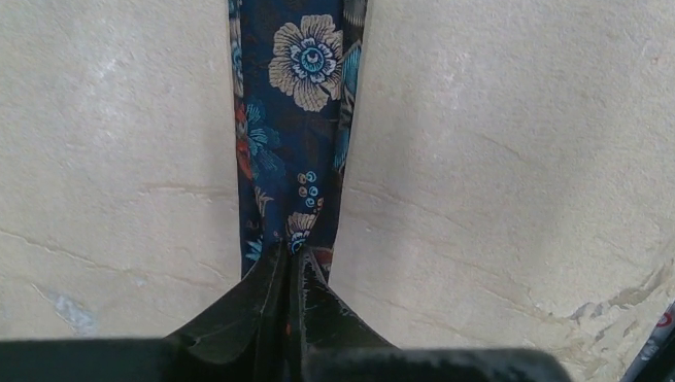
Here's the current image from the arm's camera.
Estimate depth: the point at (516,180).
~16 centimeters

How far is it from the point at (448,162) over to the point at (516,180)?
~3 centimeters

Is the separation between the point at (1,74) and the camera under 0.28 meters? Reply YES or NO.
YES

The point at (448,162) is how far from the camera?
~16 centimeters

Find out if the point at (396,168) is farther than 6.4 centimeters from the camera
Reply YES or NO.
YES

